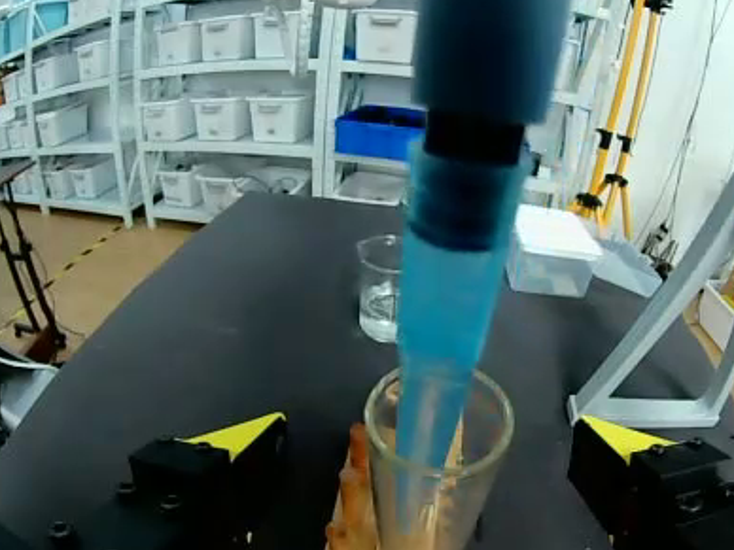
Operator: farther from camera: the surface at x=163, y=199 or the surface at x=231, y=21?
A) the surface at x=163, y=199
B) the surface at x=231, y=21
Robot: A
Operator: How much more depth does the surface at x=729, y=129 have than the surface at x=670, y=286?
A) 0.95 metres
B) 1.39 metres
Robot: B
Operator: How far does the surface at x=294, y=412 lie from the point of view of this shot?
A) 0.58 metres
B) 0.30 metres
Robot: B
